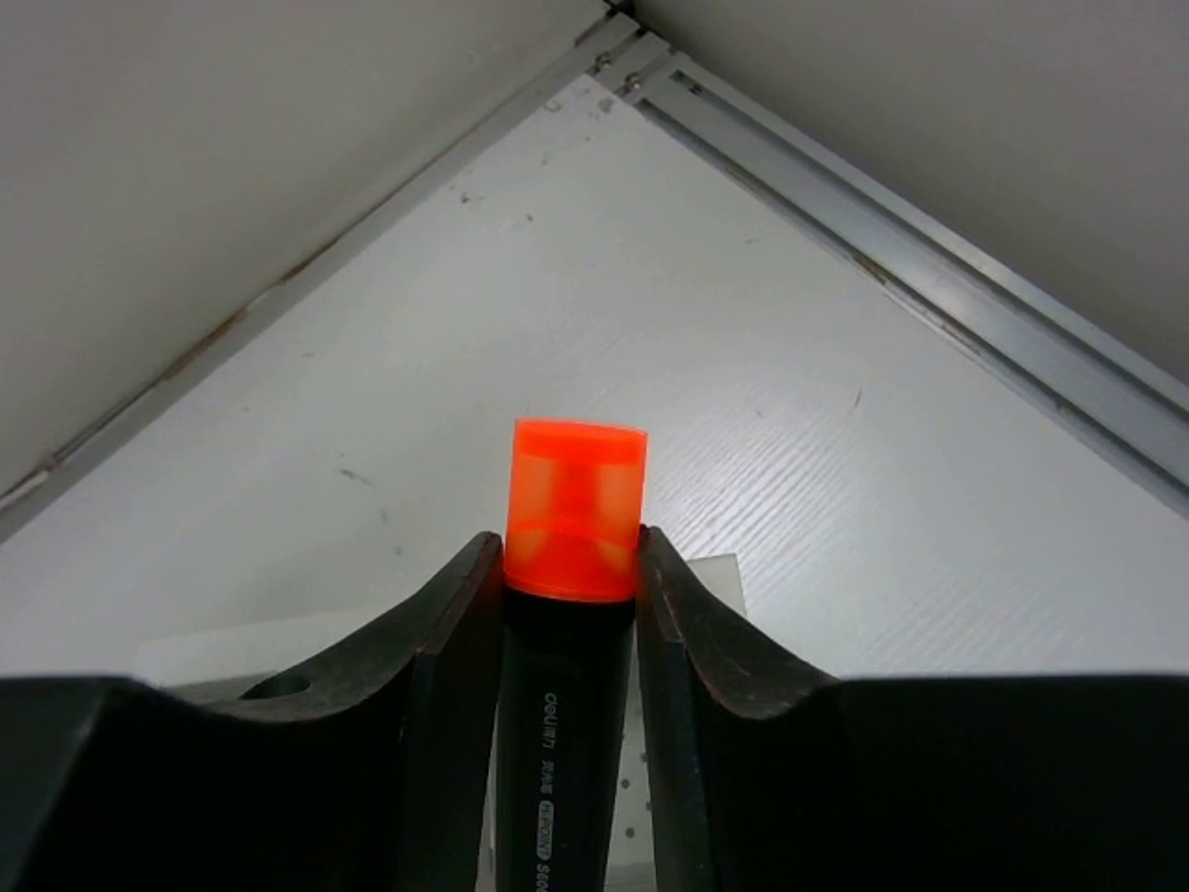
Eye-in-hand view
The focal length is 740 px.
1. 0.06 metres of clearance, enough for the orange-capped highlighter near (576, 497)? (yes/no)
yes
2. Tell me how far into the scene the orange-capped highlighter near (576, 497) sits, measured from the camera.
131 millimetres
